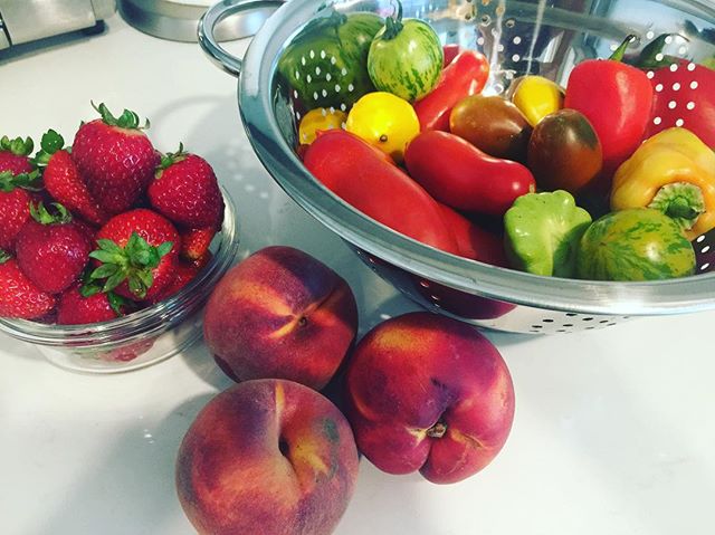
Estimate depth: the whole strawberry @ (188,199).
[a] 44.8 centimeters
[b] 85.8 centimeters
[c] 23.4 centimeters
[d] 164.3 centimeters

[a] 44.8 centimeters

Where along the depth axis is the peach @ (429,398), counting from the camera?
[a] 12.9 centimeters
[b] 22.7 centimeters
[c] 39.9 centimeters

[c] 39.9 centimeters

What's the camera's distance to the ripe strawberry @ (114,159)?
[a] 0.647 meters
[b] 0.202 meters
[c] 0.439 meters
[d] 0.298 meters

[c] 0.439 meters

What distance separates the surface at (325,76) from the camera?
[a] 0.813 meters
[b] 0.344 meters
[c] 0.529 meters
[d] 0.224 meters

[c] 0.529 meters

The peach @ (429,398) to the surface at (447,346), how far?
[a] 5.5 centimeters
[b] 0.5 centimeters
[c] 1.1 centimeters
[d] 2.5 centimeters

[d] 2.5 centimeters

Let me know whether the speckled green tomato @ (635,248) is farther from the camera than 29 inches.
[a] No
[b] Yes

[a] No

